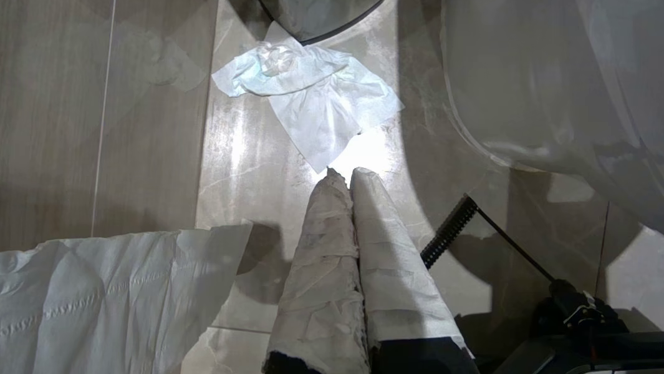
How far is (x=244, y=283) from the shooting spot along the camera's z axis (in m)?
0.585

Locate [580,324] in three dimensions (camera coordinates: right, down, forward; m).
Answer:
(0.267, 0.148, 0.434)

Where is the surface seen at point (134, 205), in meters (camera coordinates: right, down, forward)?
(-0.201, 0.019, 0.397)

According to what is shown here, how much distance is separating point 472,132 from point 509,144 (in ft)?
0.258

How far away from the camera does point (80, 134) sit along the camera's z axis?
28.8 centimetres

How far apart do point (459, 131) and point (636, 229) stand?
303 mm

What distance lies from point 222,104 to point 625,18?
47.7cm

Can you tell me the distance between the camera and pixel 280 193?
0.586m

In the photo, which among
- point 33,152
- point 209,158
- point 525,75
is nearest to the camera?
point 33,152

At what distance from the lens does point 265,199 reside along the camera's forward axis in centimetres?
58.6

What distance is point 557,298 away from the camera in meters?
0.473

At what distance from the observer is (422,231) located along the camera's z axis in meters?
0.580

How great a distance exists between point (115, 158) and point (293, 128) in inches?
11.09

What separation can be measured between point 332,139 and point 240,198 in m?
0.159

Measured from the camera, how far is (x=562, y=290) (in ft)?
1.577

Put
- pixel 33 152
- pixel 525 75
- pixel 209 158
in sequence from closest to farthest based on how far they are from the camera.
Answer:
1. pixel 33 152
2. pixel 525 75
3. pixel 209 158

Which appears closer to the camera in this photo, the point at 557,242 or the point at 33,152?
the point at 33,152

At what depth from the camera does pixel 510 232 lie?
59.1cm

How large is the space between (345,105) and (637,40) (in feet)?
1.272

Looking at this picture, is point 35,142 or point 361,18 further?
point 361,18

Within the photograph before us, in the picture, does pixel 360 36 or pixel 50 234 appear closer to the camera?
pixel 50 234

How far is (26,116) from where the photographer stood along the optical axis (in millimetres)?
230

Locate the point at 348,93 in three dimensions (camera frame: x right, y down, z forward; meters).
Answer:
(0.024, -0.133, 0.588)
